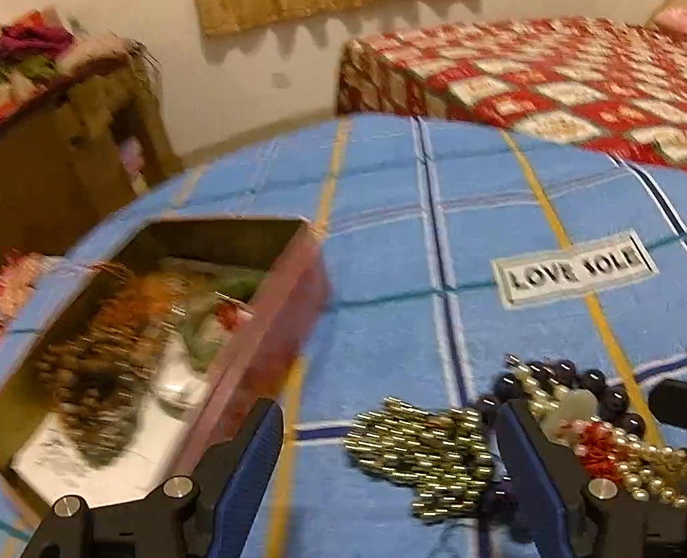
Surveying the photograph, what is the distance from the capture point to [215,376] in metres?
0.15

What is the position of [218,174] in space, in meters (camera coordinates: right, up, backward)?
(-0.130, 0.107, -0.397)

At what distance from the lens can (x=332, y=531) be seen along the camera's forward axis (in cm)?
13.3

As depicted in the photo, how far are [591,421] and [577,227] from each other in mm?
143

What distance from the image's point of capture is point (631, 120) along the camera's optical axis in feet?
1.19

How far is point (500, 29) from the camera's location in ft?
3.48

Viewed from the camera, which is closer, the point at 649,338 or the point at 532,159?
the point at 649,338

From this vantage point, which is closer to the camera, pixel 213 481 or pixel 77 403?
pixel 213 481

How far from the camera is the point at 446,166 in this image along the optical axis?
0.31m

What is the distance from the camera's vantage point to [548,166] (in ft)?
0.93

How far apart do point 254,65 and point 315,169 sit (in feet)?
6.31

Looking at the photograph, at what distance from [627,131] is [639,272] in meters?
0.27

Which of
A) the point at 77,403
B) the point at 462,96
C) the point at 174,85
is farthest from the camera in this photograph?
the point at 174,85

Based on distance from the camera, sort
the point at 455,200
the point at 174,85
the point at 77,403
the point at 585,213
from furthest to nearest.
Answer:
the point at 174,85, the point at 455,200, the point at 585,213, the point at 77,403

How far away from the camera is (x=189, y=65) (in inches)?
71.49

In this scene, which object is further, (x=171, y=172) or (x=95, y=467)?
(x=171, y=172)

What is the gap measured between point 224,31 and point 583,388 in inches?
84.06

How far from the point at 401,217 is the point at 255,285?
108mm

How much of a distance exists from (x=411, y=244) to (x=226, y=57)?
81.50 inches

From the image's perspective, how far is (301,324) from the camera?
206mm

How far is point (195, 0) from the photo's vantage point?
159.0 cm

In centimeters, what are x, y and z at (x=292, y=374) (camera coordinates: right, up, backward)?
(-2.6, -4.7, -19.8)

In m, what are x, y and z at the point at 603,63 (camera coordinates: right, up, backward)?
(0.513, 0.456, -0.624)
